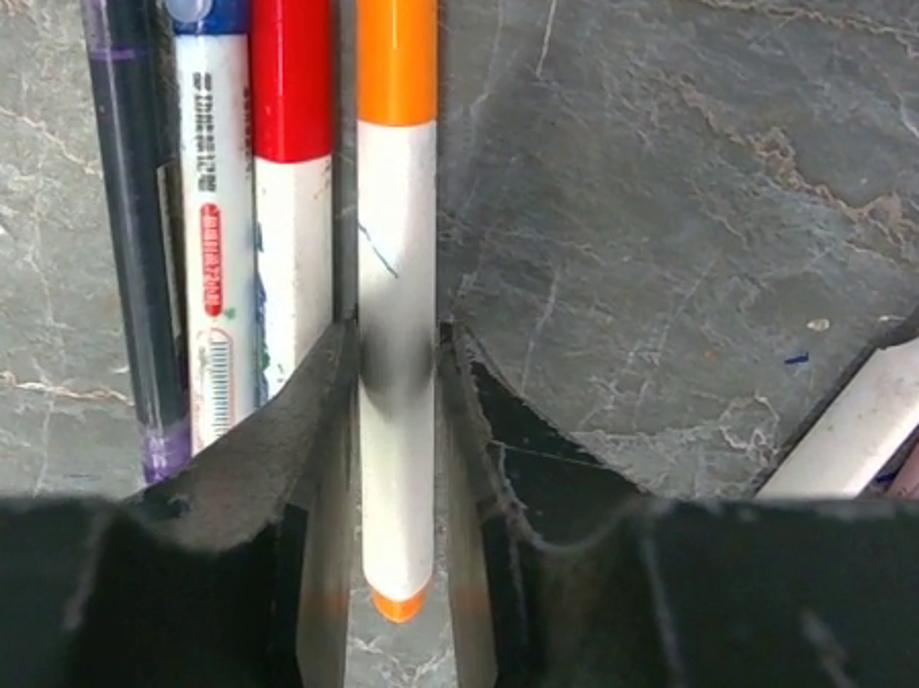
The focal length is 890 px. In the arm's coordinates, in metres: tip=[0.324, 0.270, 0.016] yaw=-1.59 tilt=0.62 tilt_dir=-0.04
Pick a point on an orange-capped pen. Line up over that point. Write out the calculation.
Orange-capped pen: at (396, 261)
Going straight down, the gripper lands at: (399, 339)
Error right in the image ≈ 0.000 m
Error up in the image ≈ 0.016 m
Image right, in the arm's axes = (cos(yaw), sin(yaw)) = (cos(-1.59), sin(-1.59)) = (-0.019, -1.000)
Image up, in the arm's axes = (-sin(yaw), cos(yaw)) = (1.000, -0.019)
Move = error right · image right + error up · image up = 0.000 · (-0.019, -1.000) + 0.016 · (1.000, -0.019) = (0.016, 0.000) m
Target = tip + move = (0.324, 0.270) + (0.016, 0.000) = (0.340, 0.270) m
Length of the move = √(0.016² + 0.000²) = 0.016 m
Lined up before the move (within 0.02 m)? 0.016 < 0.02, so yes
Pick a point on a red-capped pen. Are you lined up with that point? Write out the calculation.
Red-capped pen: at (291, 154)
Going straight down, the gripper lands at: (399, 339)
Error right in the image ≈ -0.017 m
Error up in the image ≈ 0.033 m
Image right, in the arm's axes = (cos(yaw), sin(yaw)) = (cos(-1.59), sin(-1.59)) = (-0.019, -1.000)
Image up, in the arm's axes = (-sin(yaw), cos(yaw)) = (1.000, -0.019)
Move = error right · image right + error up · image up = -0.017 · (-0.019, -1.000) + 0.033 · (1.000, -0.019) = (0.033, 0.016) m
Target = tip + move = (0.324, 0.270) + (0.033, 0.016) = (0.357, 0.286) m
Length of the move = √(0.033² + 0.016²) = 0.037 m
Lined up (within 0.02 m)? 0.037 ≥ 0.02, so no
